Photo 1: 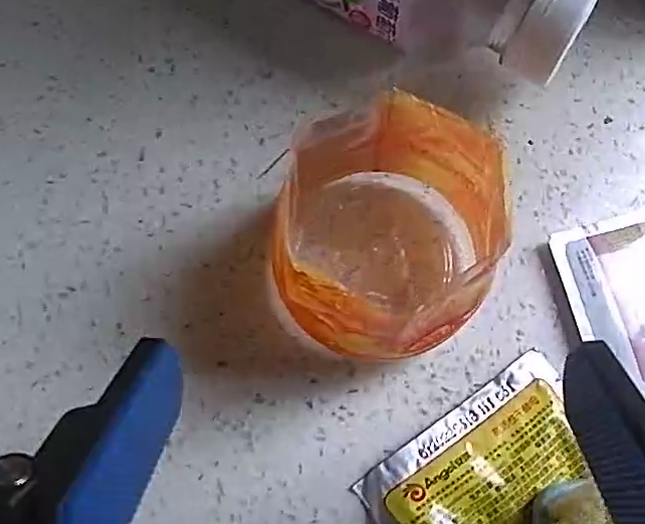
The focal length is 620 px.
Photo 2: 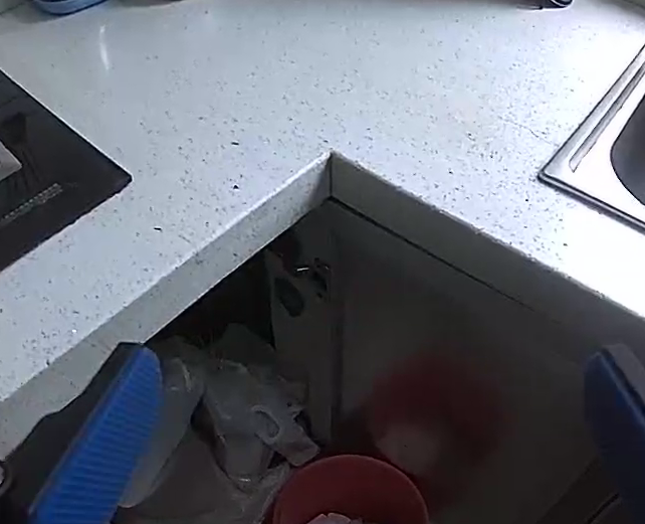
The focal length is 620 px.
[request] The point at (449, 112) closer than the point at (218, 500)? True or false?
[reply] True.
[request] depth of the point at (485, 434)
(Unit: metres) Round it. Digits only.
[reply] 0.66
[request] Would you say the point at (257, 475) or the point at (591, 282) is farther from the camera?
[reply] point at (257, 475)
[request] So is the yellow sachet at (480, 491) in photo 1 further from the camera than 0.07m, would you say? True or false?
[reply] True.
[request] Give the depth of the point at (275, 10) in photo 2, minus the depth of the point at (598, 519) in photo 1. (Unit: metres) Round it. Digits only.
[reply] 0.56
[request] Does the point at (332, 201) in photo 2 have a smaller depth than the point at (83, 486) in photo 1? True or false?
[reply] False.
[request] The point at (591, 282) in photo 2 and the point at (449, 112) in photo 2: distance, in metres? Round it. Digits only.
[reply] 0.22
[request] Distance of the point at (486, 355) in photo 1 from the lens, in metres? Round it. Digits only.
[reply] 0.19
